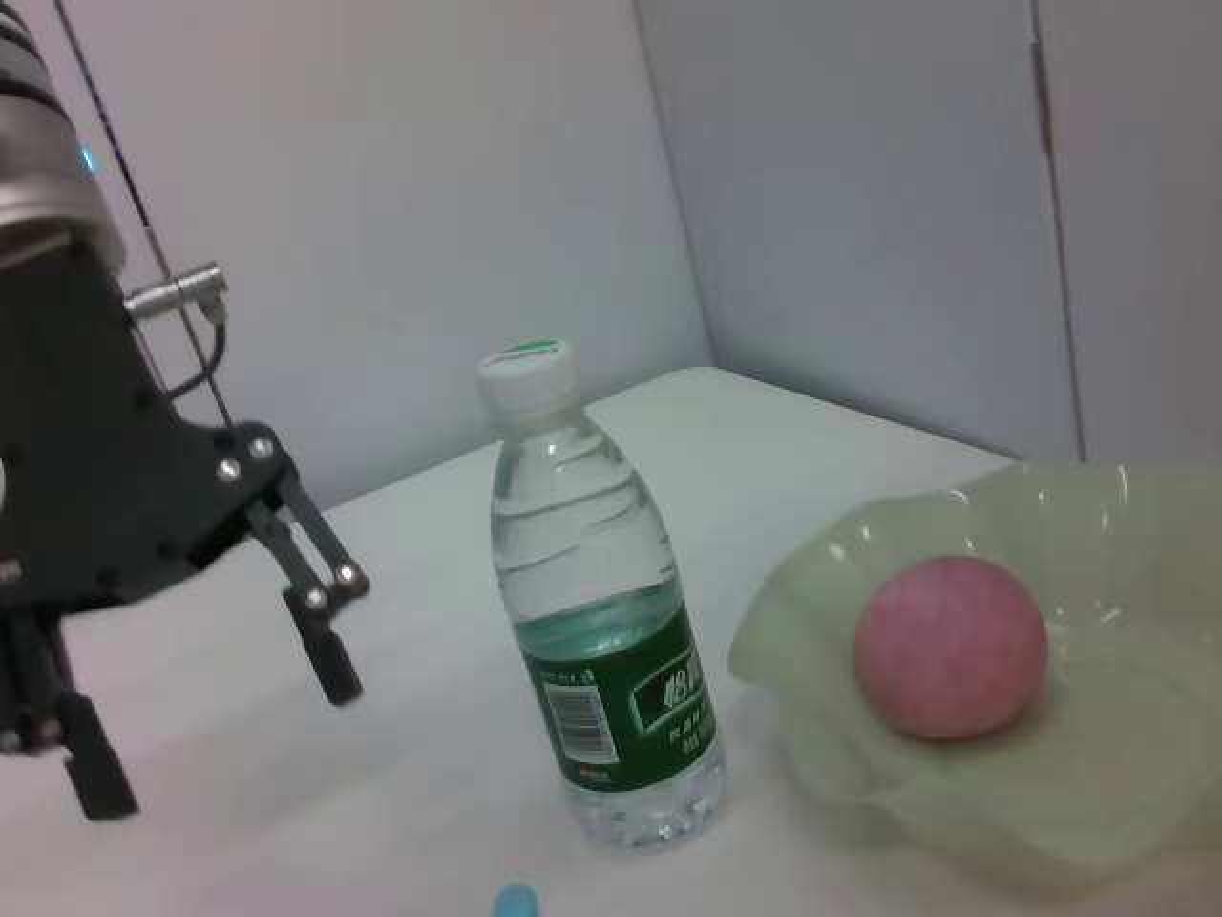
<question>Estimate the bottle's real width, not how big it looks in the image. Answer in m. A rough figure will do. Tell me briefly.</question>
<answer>Looks like 0.06 metres.</answer>
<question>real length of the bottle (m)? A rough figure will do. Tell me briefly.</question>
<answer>Maybe 0.18 metres.</answer>
